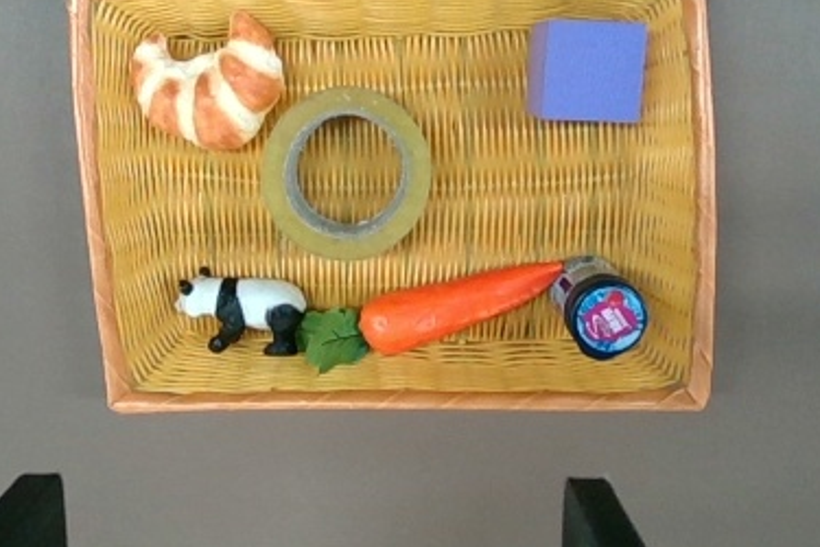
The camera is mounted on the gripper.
Query: If someone claimed the basket at <528, 189> is larger than the tape, would they be in error?
a) no
b) yes
Result: a
Query: Would the claim that the basket at <528, 189> is larger than the tape be incorrect for the real objects?
a) no
b) yes
Result: a
